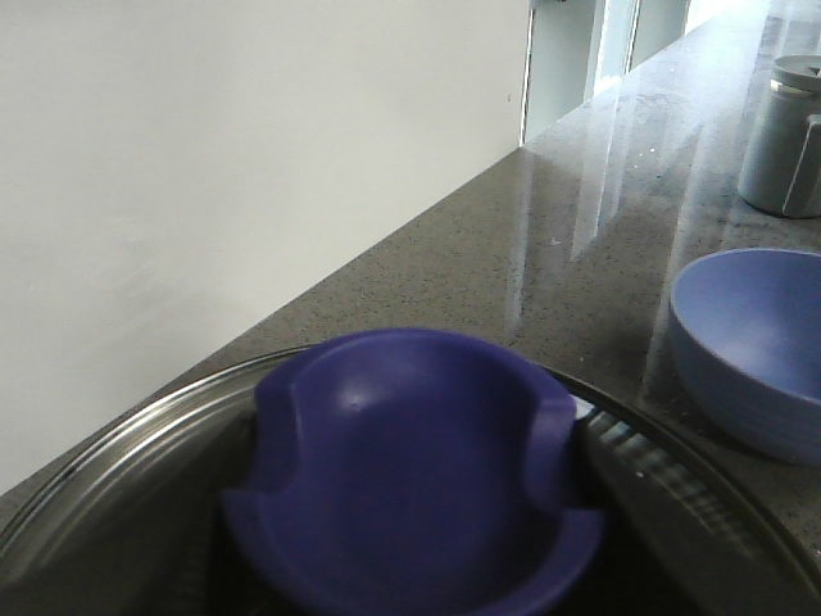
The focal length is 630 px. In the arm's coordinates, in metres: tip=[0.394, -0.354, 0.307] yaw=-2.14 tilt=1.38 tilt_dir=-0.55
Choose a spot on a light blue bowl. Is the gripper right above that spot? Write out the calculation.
Light blue bowl: at (745, 307)
Spot straight below the gripper: (409, 462)
Offset right in the image ≈ 0.201 m
Offset up in the image ≈ 0.241 m
Image right, in the arm's axes = (cos(yaw), sin(yaw)) = (cos(-2.14), sin(-2.14)) = (-0.539, -0.842)
Image up, in the arm's axes = (-sin(yaw), cos(yaw)) = (0.842, -0.539)
Move = offset right · image right + offset up · image up = 0.201 · (-0.539, -0.842) + 0.241 · (0.842, -0.539) = (0.095, -0.299) m
Target = tip + move = (0.394, -0.354) + (0.095, -0.299) = (0.489, -0.653) m
Length of the move = √(0.095² + (-0.299)²) = 0.314 m
Lined up (within 0.02 m)? 0.314 ≥ 0.02, so no
